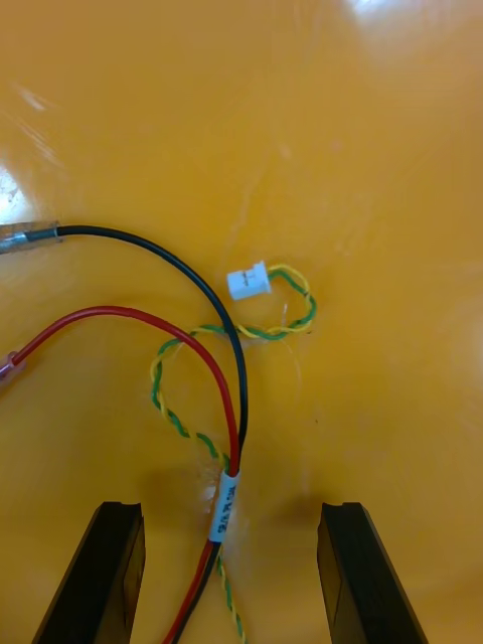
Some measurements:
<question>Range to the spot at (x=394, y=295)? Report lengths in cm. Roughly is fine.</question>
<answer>Estimated at 9 centimetres.</answer>
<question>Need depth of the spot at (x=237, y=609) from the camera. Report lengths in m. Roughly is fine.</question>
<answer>It's roughly 0.12 metres from the lens.</answer>
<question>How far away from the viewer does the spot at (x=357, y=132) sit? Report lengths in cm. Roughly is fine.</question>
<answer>8 centimetres or so.</answer>
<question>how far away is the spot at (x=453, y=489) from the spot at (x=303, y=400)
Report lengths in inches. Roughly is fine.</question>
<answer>About 2 inches, straight-line.</answer>
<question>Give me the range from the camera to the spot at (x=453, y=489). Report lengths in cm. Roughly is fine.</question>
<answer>10 centimetres, roughly.</answer>
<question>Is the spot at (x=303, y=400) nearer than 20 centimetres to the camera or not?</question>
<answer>yep</answer>
